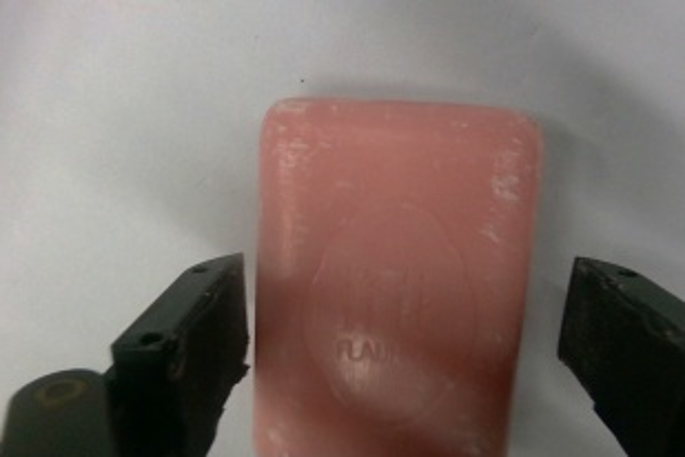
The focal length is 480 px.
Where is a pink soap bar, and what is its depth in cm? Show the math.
Pixel: (400, 183)
Opposite edges: (257, 283), (522, 304)
Size in the image = sqrt((522 - 257)^2 + (304 - 283)^2) = 266 px
Physical size: about 5.1 cm
Distance from the camera = focal length * physical size / size in the image = 480 * 5.1 / 266 = 9.2 cm
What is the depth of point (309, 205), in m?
0.089
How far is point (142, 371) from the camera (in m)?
0.065
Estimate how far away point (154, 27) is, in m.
0.112
